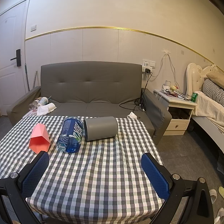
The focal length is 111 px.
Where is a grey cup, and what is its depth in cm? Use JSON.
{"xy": [101, 128], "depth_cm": 33.6}
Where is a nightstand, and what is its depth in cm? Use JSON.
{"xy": [180, 111], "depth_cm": 117.0}
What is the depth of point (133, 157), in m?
0.295
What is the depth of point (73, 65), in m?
1.066
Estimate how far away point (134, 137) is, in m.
0.372
